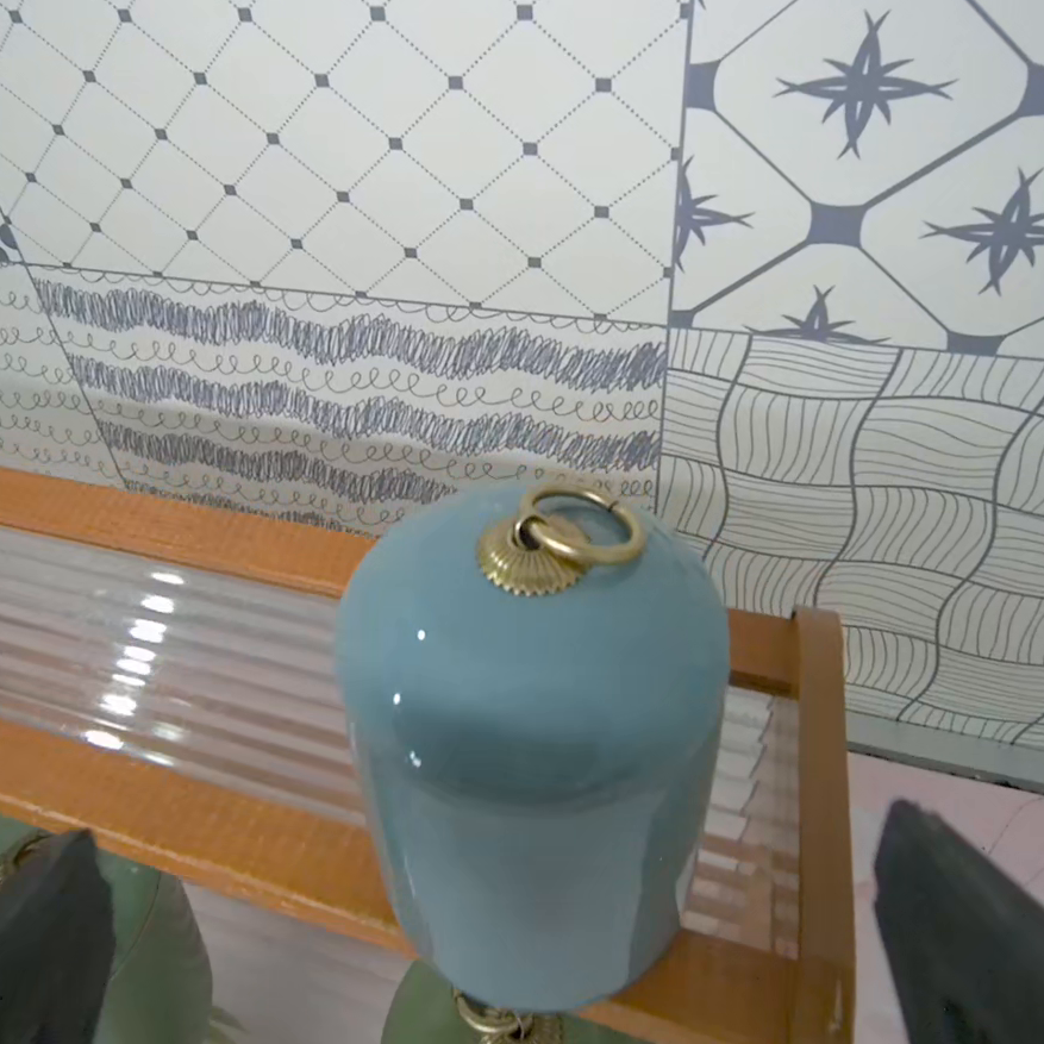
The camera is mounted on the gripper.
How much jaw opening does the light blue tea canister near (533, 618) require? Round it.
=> Best guess: 6 cm.
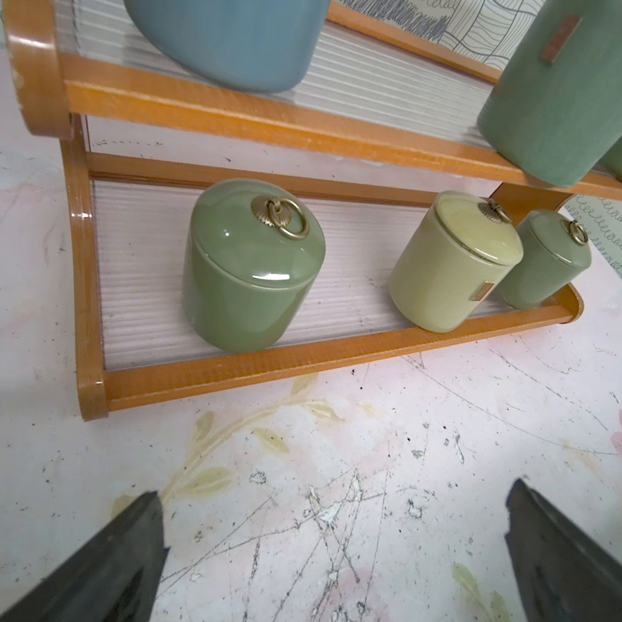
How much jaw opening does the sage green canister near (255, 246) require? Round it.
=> Best guess: 7 cm.
